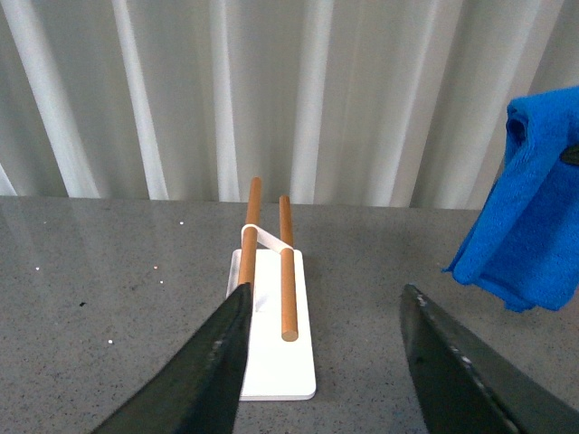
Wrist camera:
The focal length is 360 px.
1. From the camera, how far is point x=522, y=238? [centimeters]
Approx. 34.9 centimetres
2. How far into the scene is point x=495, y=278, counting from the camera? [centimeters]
Approx. 36.9 centimetres
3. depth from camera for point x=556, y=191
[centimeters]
Approx. 31.9 centimetres
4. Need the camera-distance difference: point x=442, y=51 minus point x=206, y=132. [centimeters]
Approx. -11.1 centimetres
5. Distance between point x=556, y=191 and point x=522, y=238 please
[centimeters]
Approx. 5.4 centimetres
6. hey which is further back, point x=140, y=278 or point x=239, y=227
Point x=239, y=227
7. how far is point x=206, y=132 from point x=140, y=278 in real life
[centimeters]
Approx. 31.2 centimetres
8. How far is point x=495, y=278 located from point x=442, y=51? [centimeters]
Approx. 40.0 centimetres
